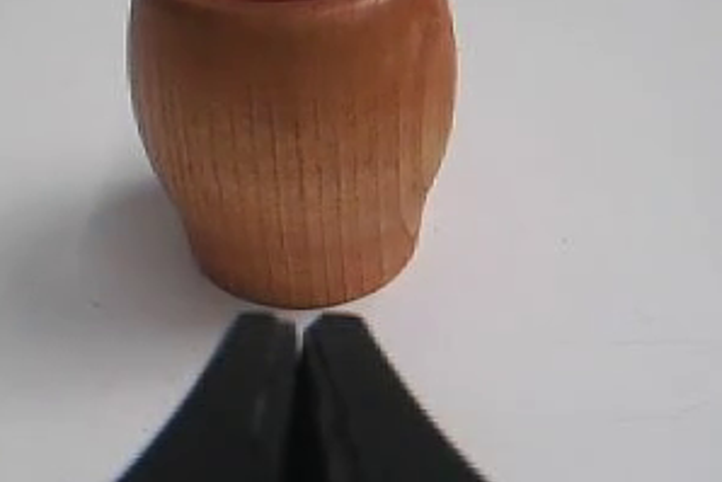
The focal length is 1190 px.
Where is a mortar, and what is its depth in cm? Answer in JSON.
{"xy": [296, 102], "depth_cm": 34.1}
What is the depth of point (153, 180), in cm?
45.8
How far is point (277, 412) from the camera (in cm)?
9.4
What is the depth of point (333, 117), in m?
0.345
